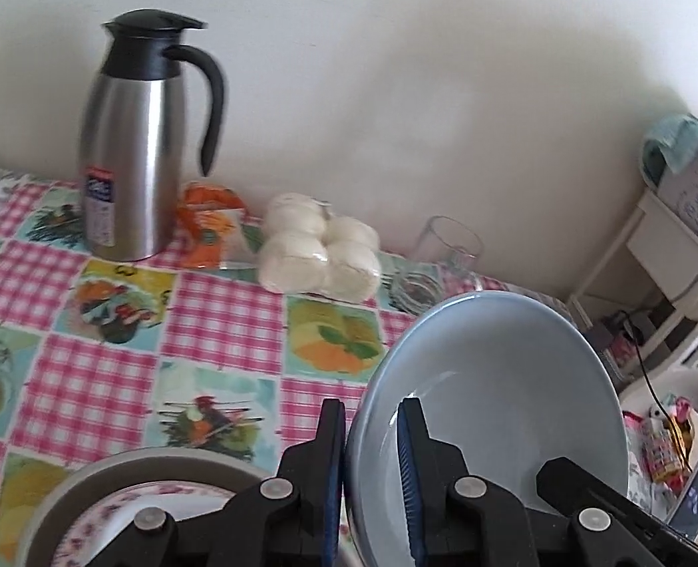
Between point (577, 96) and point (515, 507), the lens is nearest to point (515, 507).
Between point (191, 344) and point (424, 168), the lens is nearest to point (191, 344).
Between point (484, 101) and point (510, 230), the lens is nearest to point (484, 101).
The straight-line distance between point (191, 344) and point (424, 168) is 40.9 cm.
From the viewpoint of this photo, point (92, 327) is 35.2 cm away.
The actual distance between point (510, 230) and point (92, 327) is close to 64.1 cm.
